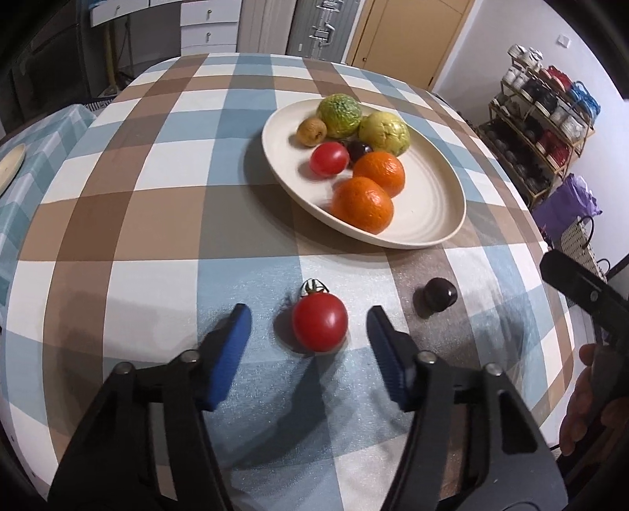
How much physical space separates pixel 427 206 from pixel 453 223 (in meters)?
0.033

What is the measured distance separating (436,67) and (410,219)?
274.9 centimetres

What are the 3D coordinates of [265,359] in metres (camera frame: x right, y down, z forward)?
(-0.026, 0.070, 0.136)

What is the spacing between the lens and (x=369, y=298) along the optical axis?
6.81 inches

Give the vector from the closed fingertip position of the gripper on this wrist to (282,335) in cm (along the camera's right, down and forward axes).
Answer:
(-1.6, 2.2, 1.6)

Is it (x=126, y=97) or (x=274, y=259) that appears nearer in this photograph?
(x=274, y=259)

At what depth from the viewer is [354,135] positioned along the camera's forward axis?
25.1cm

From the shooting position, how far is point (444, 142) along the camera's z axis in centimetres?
35.3

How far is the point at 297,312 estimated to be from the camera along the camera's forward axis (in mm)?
135

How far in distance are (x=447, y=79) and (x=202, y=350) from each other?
3013 mm

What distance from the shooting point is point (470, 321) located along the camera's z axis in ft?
0.589

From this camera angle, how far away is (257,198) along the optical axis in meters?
0.199

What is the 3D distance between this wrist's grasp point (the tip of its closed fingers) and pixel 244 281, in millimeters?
53

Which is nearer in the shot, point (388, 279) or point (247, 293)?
point (247, 293)

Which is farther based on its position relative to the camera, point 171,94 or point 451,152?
point 451,152

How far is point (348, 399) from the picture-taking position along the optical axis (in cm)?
13.2

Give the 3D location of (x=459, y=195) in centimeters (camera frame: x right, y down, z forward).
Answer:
(16.6, -5.6, 22.4)

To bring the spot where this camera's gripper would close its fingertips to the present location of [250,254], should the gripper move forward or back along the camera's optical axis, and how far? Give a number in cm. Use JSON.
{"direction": "forward", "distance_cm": 4.1}

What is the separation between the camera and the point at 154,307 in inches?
5.31

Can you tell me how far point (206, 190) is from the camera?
19.2cm

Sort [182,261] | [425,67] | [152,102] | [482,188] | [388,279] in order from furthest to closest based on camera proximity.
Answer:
[425,67], [482,188], [152,102], [388,279], [182,261]

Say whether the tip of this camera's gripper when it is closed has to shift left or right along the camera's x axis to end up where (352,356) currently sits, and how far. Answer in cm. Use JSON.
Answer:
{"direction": "right", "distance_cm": 3.0}

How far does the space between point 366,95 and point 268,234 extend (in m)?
0.362

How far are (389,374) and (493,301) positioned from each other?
0.203m

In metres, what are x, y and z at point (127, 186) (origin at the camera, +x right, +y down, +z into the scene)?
(-0.172, -0.058, 0.177)

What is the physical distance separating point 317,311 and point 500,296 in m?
0.223

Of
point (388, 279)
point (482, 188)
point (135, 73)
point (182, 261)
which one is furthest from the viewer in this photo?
point (135, 73)
